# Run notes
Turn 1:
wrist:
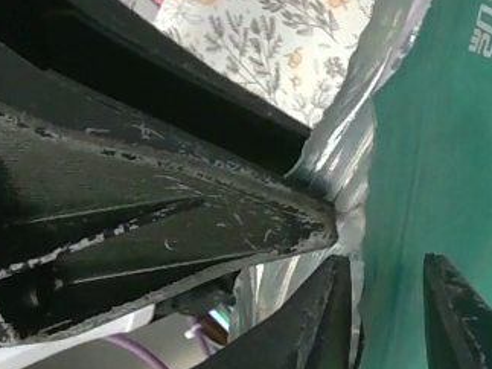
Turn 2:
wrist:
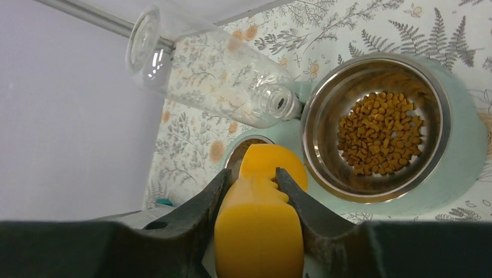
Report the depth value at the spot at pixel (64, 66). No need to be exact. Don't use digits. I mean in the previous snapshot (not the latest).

Seventeen centimetres

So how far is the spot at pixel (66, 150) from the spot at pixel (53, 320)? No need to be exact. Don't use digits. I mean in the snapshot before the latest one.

Five centimetres

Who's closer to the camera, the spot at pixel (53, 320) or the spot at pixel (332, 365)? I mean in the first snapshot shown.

The spot at pixel (332, 365)

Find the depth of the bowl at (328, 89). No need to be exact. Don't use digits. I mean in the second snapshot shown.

Twenty-seven centimetres

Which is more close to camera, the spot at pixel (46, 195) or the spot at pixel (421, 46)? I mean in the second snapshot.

The spot at pixel (421, 46)

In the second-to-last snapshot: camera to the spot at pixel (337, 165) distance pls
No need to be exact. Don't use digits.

Fifteen centimetres

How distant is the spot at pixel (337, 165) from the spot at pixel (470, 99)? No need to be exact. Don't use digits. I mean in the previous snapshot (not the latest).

Four centimetres

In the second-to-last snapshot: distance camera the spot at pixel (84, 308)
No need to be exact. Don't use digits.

Seventeen centimetres

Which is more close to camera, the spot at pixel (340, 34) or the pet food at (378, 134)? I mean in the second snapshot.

The pet food at (378, 134)

